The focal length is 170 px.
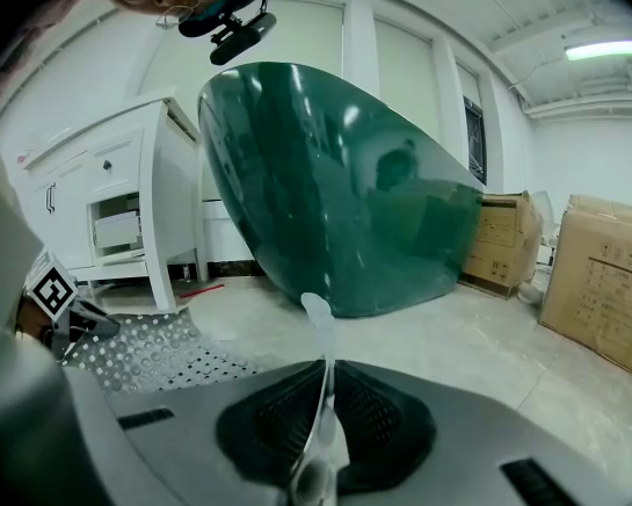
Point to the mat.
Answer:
(147,349)

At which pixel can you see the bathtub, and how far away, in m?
[344, 186], 0.374 m

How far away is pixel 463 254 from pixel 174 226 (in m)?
1.320

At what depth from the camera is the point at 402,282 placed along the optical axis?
1.798 ft

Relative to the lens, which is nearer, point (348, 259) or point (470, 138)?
point (348, 259)

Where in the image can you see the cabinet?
(113, 199)

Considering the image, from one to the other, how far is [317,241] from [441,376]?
1.414 feet

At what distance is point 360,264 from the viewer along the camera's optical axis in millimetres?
469

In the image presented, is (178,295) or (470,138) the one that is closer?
(178,295)

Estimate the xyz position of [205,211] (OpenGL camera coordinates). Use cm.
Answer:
(-63.8, 24.7, -94.3)

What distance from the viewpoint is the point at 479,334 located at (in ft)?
1.289

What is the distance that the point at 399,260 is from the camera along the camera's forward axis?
50.5cm

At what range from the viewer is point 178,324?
1.592 ft

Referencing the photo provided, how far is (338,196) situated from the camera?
382 millimetres

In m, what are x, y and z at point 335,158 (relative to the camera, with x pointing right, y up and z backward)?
(0.038, 0.196, -0.344)

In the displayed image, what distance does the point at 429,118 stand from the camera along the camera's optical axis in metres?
1.198

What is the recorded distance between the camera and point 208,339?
0.425m

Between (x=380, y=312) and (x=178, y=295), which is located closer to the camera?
(x=380, y=312)

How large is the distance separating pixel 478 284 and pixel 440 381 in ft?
2.860

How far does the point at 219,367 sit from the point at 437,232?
753mm
